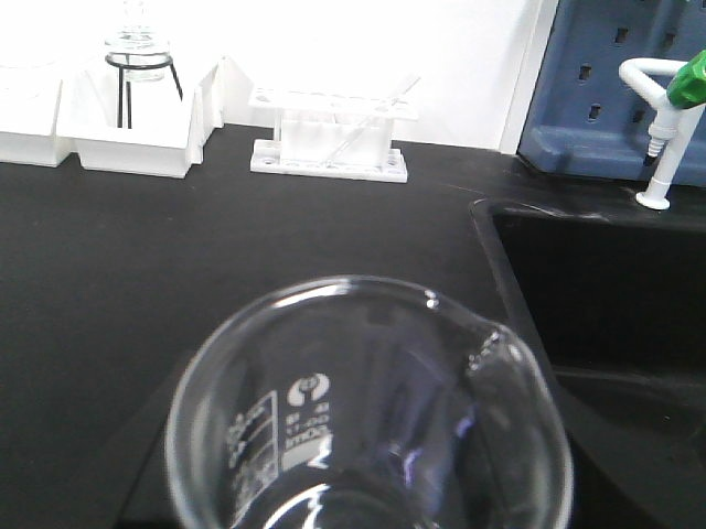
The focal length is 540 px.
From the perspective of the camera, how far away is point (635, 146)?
0.823m

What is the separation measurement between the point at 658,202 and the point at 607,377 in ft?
0.922

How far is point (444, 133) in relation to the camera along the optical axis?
0.885 m

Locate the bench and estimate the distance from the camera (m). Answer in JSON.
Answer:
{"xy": [167, 244], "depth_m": 0.584}

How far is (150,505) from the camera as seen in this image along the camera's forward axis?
0.077m

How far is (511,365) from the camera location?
4.03 inches

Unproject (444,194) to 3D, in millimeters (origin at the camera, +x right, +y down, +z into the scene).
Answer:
(126, -69, 743)

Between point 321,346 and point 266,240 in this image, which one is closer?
point 321,346

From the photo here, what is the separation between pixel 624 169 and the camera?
0.794 metres

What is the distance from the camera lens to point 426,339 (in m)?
0.111

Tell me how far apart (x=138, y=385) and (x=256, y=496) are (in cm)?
35.2

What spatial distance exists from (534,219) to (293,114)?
348 millimetres

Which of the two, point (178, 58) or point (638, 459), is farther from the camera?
point (178, 58)

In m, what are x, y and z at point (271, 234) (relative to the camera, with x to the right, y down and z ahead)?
(-0.090, -0.013, 0.620)

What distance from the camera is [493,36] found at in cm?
80.0

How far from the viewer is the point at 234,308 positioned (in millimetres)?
508

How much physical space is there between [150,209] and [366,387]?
0.577m

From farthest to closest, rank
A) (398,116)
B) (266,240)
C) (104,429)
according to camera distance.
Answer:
(398,116)
(266,240)
(104,429)
